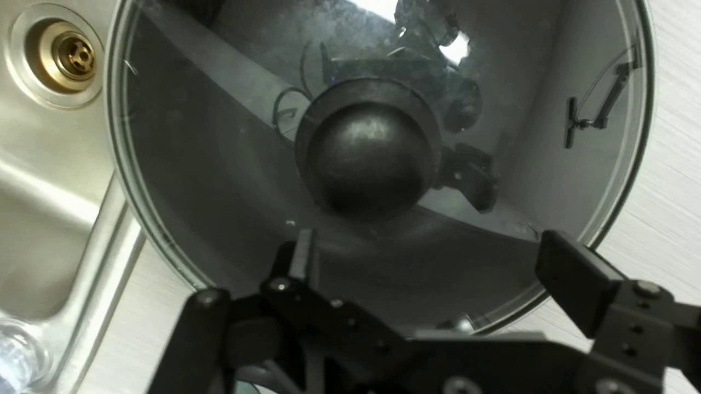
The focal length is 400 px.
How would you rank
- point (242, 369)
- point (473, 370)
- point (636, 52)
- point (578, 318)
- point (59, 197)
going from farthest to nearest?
point (59, 197) → point (636, 52) → point (578, 318) → point (242, 369) → point (473, 370)

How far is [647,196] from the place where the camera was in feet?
0.985

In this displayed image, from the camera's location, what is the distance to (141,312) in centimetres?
35.5

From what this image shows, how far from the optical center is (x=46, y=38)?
48.3 cm

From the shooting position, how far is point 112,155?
20.2 cm

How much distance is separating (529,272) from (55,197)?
0.545 meters

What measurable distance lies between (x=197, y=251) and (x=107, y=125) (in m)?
0.082

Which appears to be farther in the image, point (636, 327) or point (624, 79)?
point (624, 79)

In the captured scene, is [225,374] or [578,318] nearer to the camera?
[225,374]

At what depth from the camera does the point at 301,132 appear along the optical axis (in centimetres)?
15.7

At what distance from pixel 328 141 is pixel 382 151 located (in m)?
0.020

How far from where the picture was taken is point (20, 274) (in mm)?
402

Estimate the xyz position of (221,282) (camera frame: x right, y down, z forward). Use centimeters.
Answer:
(-7.4, 4.8, 23.0)

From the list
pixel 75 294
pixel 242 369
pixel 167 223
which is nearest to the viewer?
pixel 242 369

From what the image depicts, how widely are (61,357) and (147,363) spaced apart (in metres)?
0.077

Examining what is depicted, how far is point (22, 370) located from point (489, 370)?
1.413 ft

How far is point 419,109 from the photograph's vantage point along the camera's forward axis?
152mm

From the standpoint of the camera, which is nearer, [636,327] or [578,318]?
[636,327]

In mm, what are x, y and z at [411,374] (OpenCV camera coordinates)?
(11, 33, 77)

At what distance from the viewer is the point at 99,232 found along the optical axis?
0.334 meters

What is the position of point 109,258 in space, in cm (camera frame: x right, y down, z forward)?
(-20.3, 5.0, 33.8)

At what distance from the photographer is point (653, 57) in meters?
0.171

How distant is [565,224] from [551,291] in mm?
79
